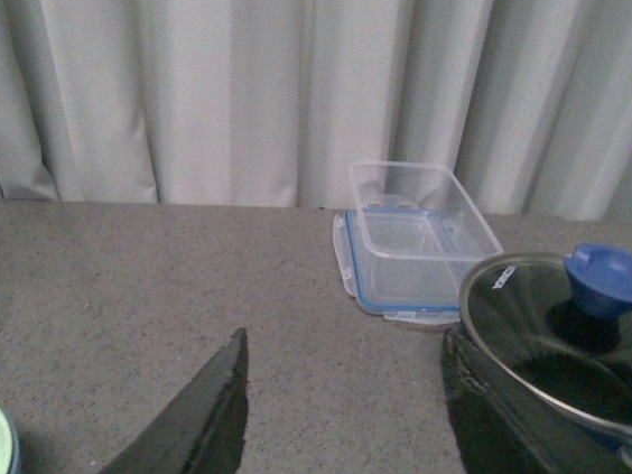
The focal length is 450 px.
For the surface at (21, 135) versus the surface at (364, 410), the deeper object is the surface at (21, 135).
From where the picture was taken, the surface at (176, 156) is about 594 mm away.
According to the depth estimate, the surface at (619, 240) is 632 mm from the camera.
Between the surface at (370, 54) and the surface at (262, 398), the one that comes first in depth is the surface at (262, 398).
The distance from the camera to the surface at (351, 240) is 545 mm.
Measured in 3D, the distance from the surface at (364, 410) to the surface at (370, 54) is 404 mm.
